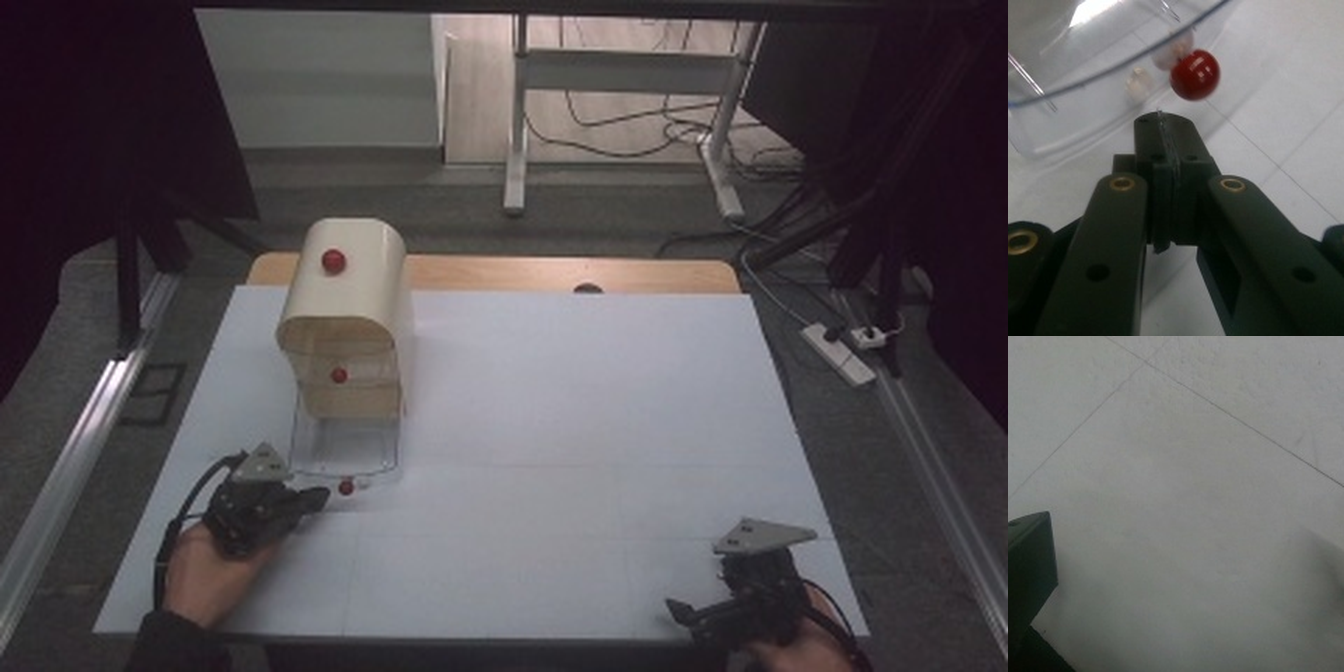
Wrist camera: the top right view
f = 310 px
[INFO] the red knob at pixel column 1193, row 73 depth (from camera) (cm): 10.0
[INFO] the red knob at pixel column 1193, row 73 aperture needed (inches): 0.7
